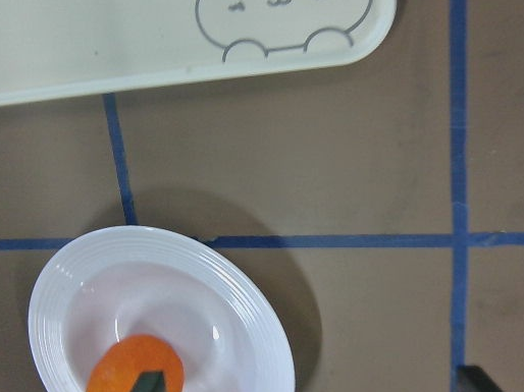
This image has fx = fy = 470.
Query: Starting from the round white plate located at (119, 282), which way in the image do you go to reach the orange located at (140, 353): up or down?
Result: Down.
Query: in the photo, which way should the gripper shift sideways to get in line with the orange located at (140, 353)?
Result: Left.
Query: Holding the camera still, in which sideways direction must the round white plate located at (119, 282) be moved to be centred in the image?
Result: Right.
